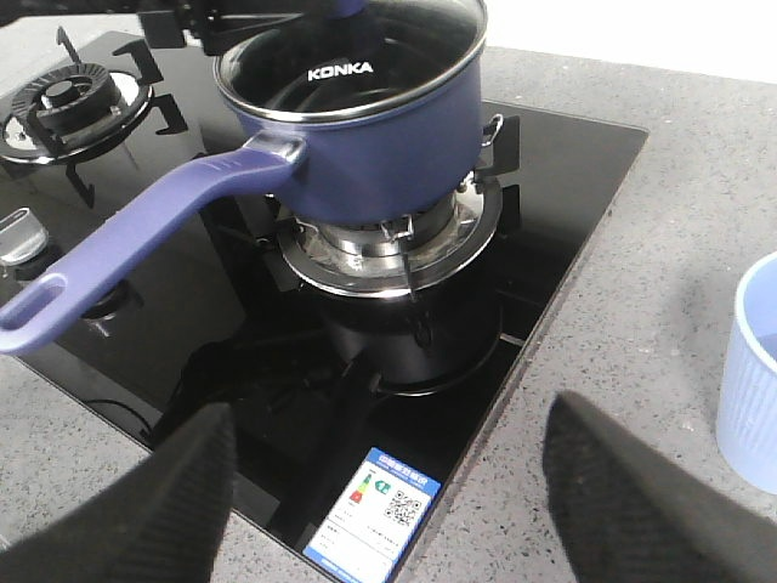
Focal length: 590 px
The left/right displacement of the pale blue ribbed cup at (x=748, y=389) relative to the tool tip is 150 mm right.
